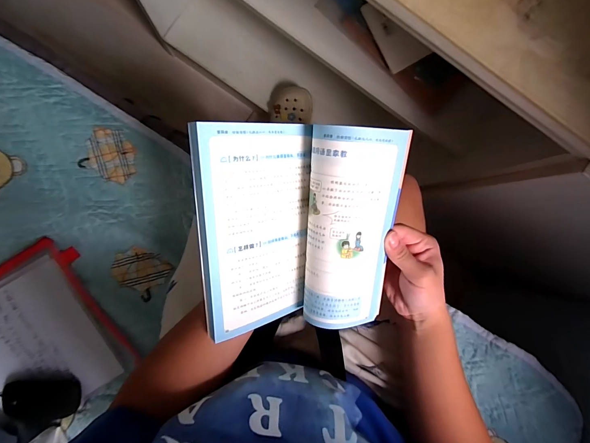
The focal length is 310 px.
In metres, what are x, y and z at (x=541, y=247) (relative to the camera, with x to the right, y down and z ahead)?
(0.499, 0.053, 0.625)

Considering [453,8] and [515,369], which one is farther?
[515,369]

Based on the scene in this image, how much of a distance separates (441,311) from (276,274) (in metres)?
0.190

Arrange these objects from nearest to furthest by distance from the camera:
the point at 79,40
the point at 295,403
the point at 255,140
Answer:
the point at 255,140, the point at 295,403, the point at 79,40

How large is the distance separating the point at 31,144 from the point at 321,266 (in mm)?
497

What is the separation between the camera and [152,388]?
29.0 centimetres

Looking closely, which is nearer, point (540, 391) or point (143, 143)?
point (143, 143)

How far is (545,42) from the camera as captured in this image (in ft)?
1.056

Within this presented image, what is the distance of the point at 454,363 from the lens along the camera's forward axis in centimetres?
35.0

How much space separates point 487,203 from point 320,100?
0.551 meters

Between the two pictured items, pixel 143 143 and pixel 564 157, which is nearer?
pixel 564 157

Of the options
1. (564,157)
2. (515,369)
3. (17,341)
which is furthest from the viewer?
(515,369)

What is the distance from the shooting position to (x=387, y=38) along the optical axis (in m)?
0.574

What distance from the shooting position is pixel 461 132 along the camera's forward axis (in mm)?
634

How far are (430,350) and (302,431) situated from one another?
167 mm

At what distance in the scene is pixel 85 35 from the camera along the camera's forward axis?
3.703 ft

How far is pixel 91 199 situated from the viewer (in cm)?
48.5

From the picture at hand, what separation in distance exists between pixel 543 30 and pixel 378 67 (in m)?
0.327

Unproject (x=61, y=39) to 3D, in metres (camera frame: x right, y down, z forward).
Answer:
(-0.866, -0.676, 1.144)

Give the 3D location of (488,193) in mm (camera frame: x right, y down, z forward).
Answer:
(452, -65, 720)

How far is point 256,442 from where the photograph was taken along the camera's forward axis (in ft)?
0.902

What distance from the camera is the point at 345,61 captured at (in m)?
0.643

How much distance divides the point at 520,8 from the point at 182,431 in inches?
20.49
